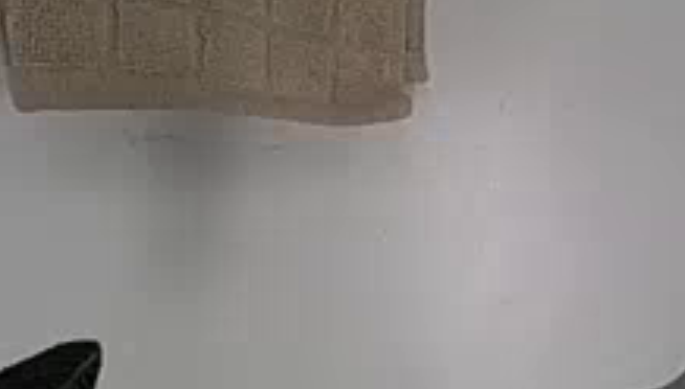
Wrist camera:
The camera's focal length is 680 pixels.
Operator: What's the camera depth reading for point x=20, y=89?
Robot: ~25 centimetres.
Operator: What is the direct line distance between point x=105, y=36 and point x=589, y=111?
Robot: ~23 centimetres.
Operator: Work out how much farther point x=589, y=111 lies from the camera than point x=105, y=36 does.
Robot: ~9 centimetres.
Operator: Find the depth of point x=611, y=174.
Robot: ~35 centimetres.
Operator: How far into the scene is point x=410, y=265, counting from the camera?
Robot: ~32 centimetres.
